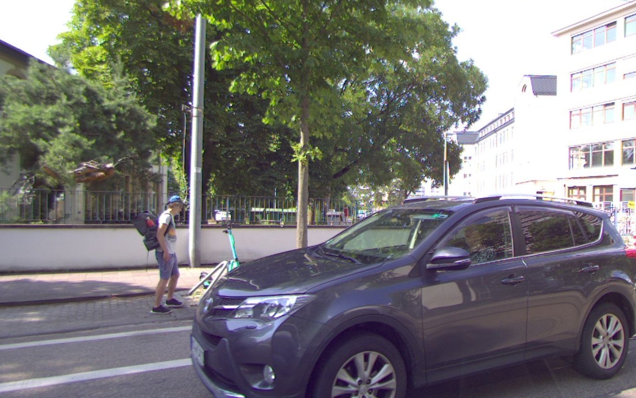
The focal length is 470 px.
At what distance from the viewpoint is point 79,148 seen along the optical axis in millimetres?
14510

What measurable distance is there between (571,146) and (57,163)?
51365 mm

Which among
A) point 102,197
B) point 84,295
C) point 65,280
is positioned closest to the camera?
point 84,295

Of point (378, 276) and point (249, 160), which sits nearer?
point (378, 276)

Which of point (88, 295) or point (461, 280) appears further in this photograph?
point (88, 295)

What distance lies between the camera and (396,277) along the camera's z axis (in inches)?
129

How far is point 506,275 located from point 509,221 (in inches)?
26.6

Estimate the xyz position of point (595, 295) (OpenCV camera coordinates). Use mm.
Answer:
(2615, 870, 4146)

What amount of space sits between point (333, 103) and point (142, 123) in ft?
32.9

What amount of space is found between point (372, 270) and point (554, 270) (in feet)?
6.05

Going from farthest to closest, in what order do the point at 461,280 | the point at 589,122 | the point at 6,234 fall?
the point at 589,122
the point at 6,234
the point at 461,280

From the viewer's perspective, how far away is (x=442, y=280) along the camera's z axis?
11.1 feet

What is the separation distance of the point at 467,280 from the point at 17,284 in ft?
28.4

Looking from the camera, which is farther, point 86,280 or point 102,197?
point 102,197

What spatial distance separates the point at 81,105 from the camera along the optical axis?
15989 mm

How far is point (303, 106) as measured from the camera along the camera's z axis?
8990 mm

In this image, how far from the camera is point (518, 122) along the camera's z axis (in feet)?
215

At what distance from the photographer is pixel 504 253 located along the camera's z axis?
3.92 m

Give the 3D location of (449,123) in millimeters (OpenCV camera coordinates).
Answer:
(6089, -3341, 21180)

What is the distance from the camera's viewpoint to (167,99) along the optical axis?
861 inches

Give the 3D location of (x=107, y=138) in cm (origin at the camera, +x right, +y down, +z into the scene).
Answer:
(-692, -192, 1646)

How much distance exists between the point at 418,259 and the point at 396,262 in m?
0.18

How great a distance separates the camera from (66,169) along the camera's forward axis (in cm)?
1309
